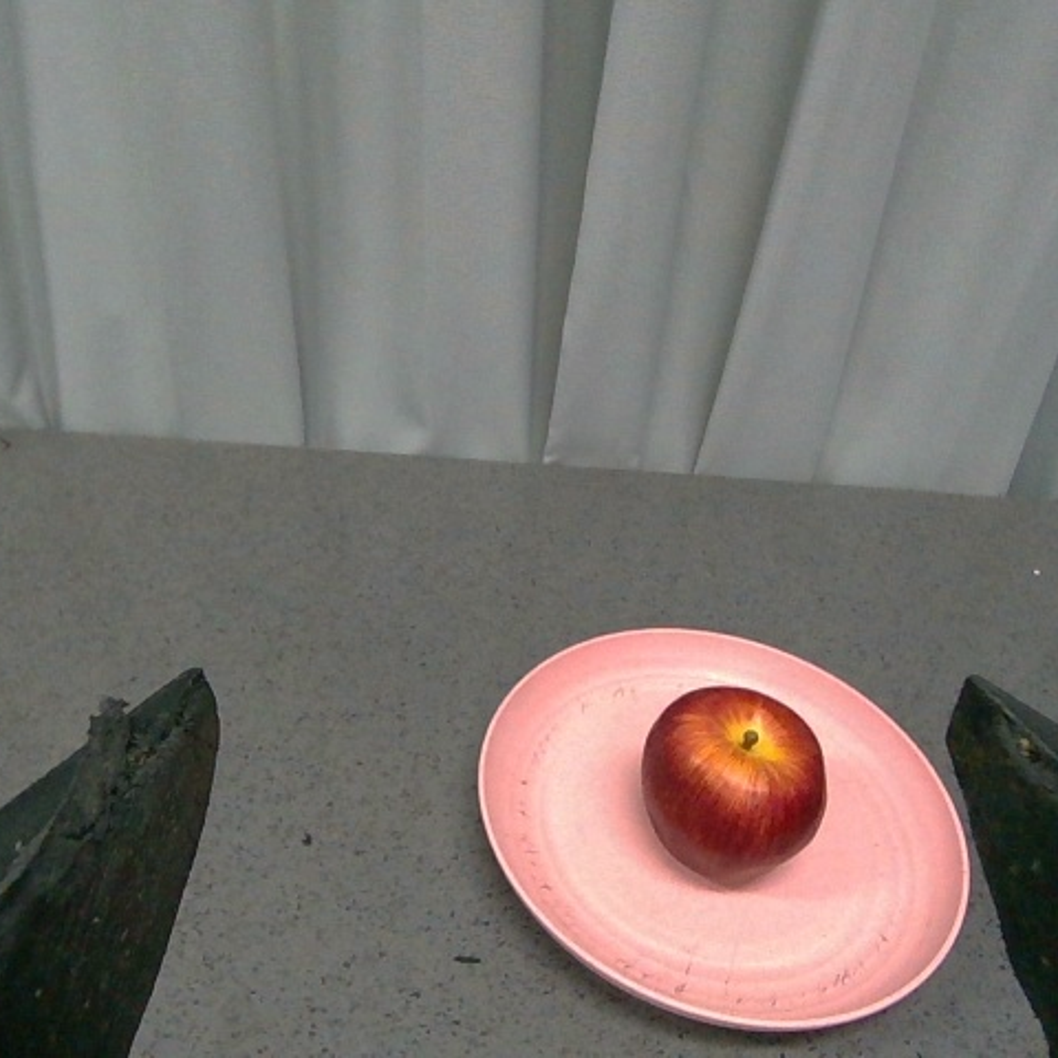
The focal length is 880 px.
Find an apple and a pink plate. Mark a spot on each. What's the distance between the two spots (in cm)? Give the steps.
Apple: pixel (732, 761), depth ≈ 37.0 cm
Pink plate: pixel (845, 926), depth ≈ 38.1 cm
Difference across the image ≈ 9.2 cm
Depth difference = 38.1 − 37.0 = 1.1 cm
Total distance = √(difference across the image² + depth difference²) = √(9.2² + 1.1²) = 9.3 cm
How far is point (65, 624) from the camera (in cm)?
53.3
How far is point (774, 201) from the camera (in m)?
0.599
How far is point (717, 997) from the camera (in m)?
0.350
